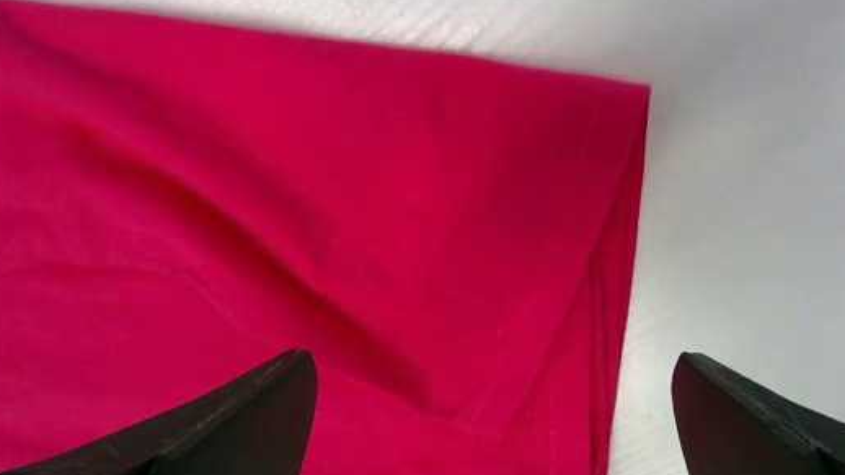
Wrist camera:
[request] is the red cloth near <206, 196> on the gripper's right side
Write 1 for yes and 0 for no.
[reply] 0
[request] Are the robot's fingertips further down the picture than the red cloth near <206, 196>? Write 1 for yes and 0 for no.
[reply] 1
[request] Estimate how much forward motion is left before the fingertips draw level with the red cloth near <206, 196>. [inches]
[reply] 3.6 in
